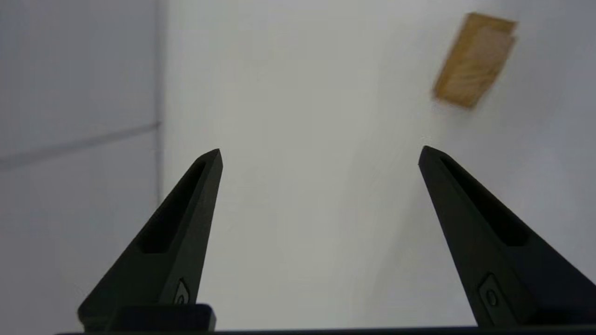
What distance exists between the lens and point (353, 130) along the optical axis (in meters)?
0.298

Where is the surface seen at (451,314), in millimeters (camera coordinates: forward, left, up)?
(317, -158, -152)

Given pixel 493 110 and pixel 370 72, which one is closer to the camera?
pixel 493 110

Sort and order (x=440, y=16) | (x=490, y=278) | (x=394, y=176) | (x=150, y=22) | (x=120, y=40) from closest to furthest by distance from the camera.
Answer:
(x=490, y=278) < (x=440, y=16) < (x=394, y=176) < (x=120, y=40) < (x=150, y=22)

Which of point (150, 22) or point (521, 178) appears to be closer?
point (521, 178)

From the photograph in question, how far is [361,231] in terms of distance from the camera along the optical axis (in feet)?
1.086

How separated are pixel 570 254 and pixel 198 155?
40.2cm

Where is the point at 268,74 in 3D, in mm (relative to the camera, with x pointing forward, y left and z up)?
(316, 36, 103)

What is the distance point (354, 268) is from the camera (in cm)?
35.0

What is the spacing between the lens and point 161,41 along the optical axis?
0.361 meters

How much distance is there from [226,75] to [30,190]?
22.6cm

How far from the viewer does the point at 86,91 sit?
0.305m

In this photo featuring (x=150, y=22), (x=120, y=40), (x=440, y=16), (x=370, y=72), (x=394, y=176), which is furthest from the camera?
(x=150, y=22)

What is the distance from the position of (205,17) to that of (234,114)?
0.108 m

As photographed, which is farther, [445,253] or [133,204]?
[133,204]

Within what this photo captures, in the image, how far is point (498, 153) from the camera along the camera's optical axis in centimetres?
25.1

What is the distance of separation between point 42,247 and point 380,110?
382 mm

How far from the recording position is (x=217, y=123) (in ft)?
1.200

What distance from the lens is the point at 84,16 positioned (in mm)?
279

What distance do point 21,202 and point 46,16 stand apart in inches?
6.84

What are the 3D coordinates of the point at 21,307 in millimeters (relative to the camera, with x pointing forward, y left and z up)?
(327, 307, -149)

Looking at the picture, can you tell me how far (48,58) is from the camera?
26.5 cm

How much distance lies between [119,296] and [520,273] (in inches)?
3.49
